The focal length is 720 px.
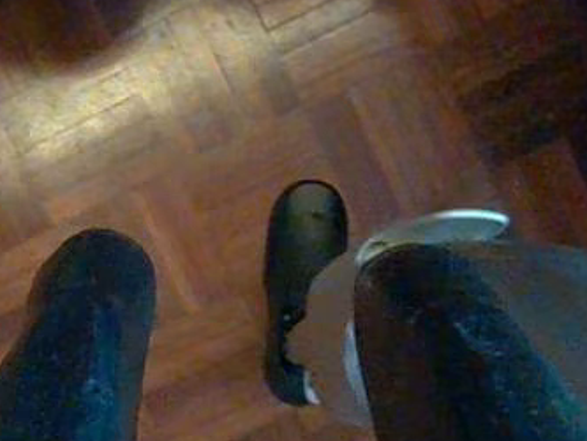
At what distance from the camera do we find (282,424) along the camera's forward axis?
26.03 inches

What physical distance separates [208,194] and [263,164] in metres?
0.06

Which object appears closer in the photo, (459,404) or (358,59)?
(459,404)

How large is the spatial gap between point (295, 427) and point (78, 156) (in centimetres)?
32.0

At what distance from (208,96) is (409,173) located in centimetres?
19.3

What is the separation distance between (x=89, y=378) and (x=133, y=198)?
1.925 feet

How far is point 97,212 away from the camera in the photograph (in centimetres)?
63.4

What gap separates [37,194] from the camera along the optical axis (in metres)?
0.63

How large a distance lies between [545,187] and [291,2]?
0.923 feet

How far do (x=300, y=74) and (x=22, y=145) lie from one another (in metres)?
0.26

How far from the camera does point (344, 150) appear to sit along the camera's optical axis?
2.138ft

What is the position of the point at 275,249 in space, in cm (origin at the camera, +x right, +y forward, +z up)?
(-1.8, 63.1, -2.6)

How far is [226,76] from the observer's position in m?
0.64

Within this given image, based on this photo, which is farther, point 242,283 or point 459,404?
point 242,283

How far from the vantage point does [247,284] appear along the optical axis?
651 millimetres

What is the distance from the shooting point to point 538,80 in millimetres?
665

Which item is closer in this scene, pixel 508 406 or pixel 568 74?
pixel 508 406

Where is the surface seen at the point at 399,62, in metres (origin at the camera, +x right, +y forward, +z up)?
(0.091, 0.651, 0.139)

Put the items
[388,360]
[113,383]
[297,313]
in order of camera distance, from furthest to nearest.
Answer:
[297,313] > [388,360] > [113,383]

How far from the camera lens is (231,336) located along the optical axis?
652 millimetres

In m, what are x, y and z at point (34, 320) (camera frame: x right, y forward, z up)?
(-0.028, 0.074, -0.011)

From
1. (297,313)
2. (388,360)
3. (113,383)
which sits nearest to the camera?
(113,383)

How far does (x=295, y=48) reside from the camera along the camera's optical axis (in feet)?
2.10
